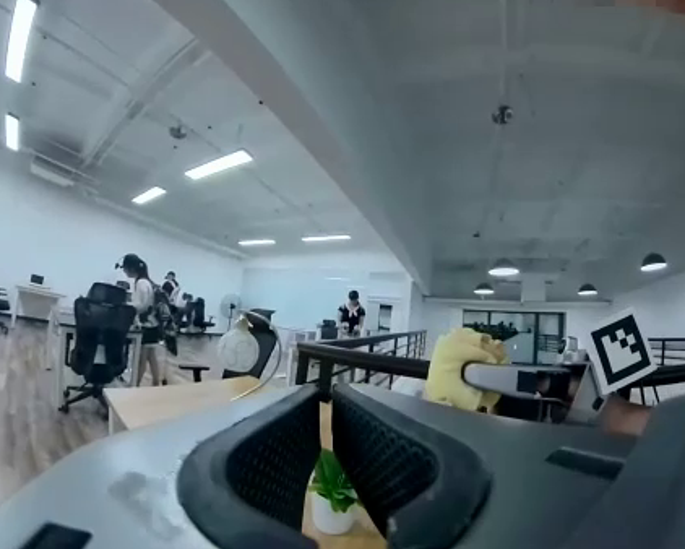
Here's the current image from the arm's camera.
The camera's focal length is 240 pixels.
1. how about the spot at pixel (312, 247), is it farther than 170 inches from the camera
Yes
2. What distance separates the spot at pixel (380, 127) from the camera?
Approx. 211.6 centimeters
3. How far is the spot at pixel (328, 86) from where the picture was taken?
Approx. 119.7 centimeters
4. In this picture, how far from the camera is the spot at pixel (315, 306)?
Approx. 579.5 centimeters
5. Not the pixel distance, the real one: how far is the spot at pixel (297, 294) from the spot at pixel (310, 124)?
Approx. 502.5 centimeters
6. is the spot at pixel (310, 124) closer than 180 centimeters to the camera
Yes
